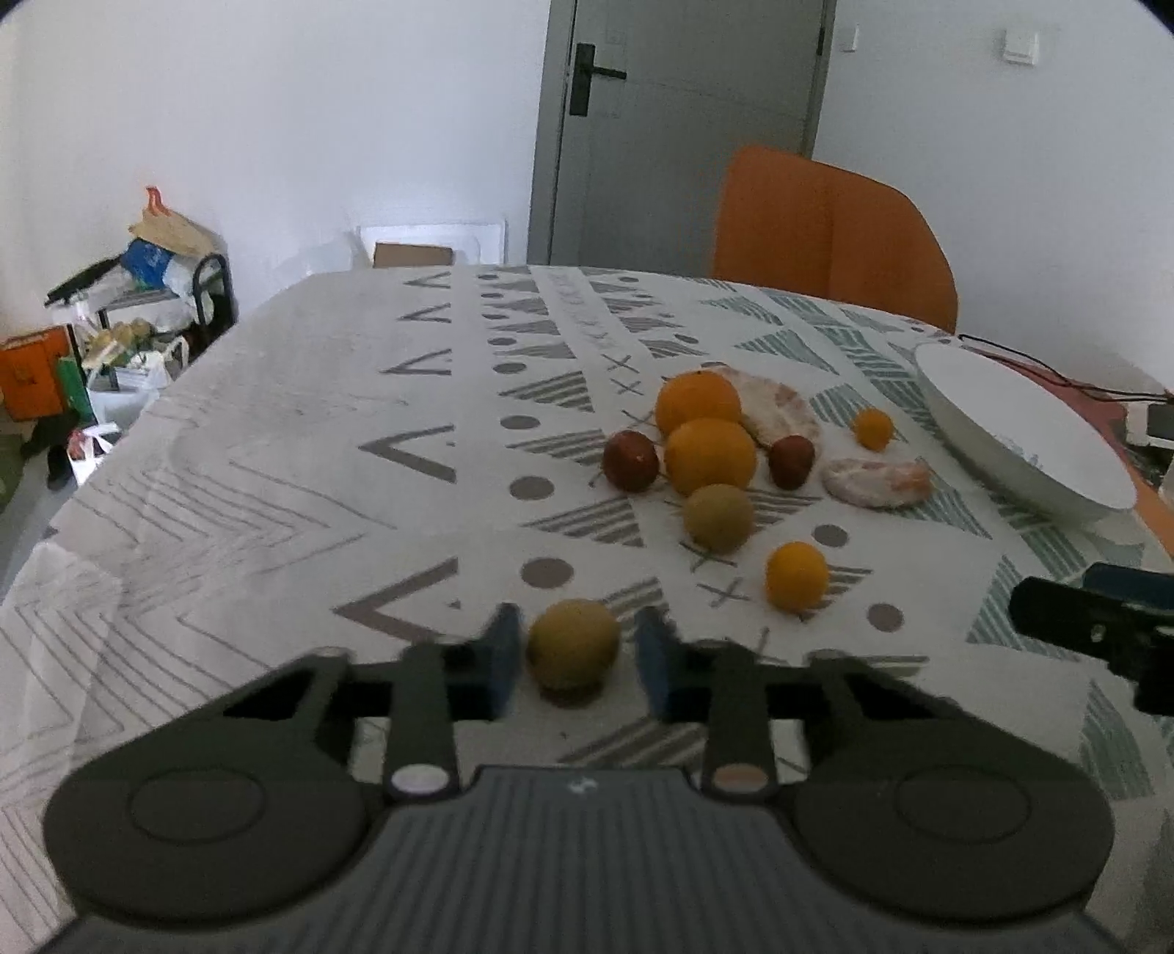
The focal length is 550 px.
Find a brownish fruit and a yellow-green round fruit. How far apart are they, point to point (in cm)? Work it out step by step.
Brownish fruit: pixel (629, 455), depth ≈ 22.4 cm
Yellow-green round fruit: pixel (719, 511), depth ≈ 20.2 cm
Offset across the image ≈ 3.9 cm
Depth offset = 22.4 - 20.2 = 2.2 cm
Distance = √(offset across the image² + depth offset²) = √(3.9² + 2.2²) = 4.5 cm
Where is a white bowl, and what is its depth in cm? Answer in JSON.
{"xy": [1012, 428], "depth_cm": 33.6}
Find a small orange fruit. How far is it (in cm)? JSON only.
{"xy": [690, 395], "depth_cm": 25.0}
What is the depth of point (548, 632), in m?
0.151
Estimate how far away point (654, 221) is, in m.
1.576
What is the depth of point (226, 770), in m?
0.052
